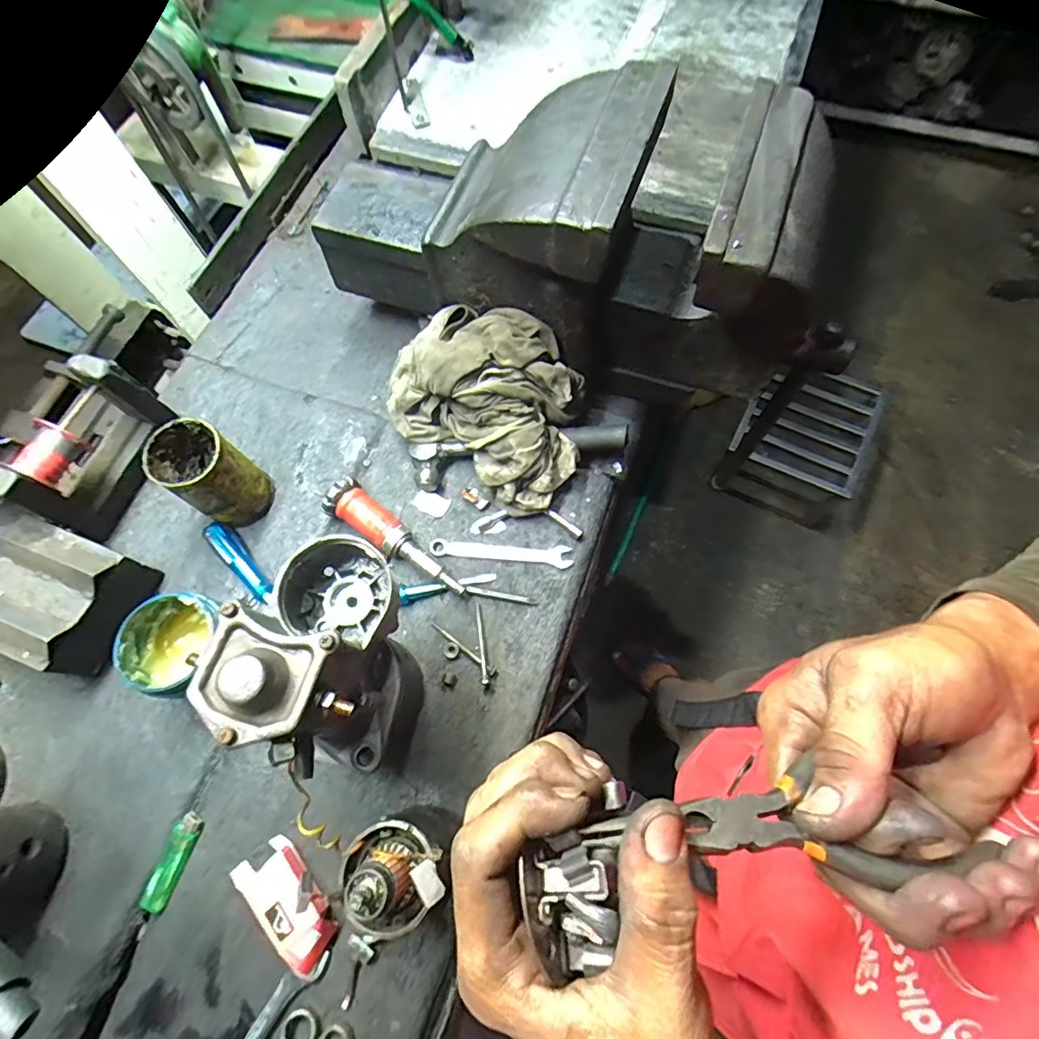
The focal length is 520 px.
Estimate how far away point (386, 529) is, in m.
0.55
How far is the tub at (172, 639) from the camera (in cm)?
50.1
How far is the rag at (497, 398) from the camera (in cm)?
56.7
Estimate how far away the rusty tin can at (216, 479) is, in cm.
55.7
